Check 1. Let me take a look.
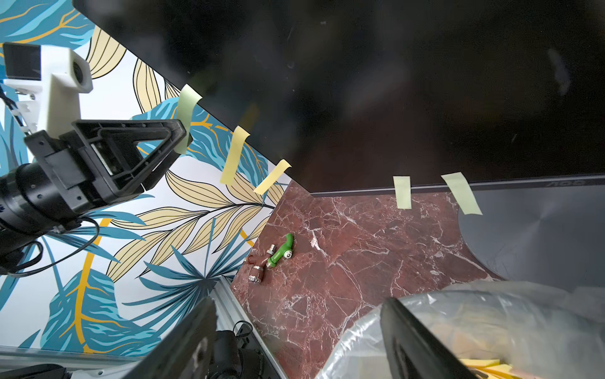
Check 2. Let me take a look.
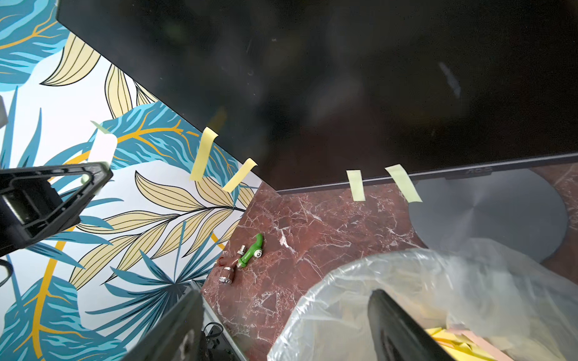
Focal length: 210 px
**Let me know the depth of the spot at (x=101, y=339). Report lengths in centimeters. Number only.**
57.4

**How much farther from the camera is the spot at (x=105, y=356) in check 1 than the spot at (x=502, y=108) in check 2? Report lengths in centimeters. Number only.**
39.8

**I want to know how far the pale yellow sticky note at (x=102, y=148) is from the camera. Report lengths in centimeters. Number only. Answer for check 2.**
20.5

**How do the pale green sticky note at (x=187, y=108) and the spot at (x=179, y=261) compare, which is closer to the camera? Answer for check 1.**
pale green sticky note at (x=187, y=108)

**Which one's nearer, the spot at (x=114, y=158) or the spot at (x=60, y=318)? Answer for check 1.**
spot at (x=114, y=158)

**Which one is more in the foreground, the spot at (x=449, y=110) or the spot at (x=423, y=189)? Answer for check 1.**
spot at (x=449, y=110)

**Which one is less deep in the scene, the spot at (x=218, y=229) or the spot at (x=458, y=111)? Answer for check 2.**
spot at (x=458, y=111)

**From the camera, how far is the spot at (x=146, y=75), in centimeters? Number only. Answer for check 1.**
50.9

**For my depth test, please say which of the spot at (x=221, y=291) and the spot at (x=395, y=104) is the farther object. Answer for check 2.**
spot at (x=221, y=291)

